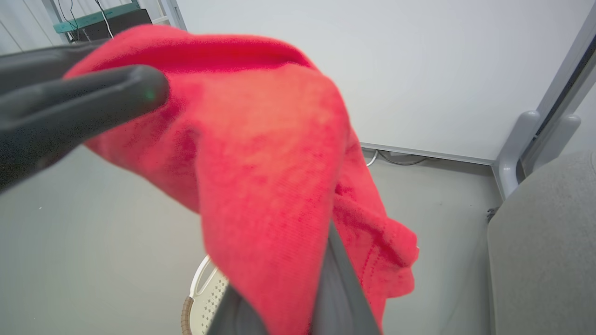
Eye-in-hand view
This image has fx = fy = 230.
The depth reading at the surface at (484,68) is 0.491 m.
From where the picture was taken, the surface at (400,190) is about 0.694 m away.
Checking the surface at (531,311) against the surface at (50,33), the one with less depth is the surface at (531,311).
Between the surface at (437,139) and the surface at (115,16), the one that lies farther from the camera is the surface at (115,16).
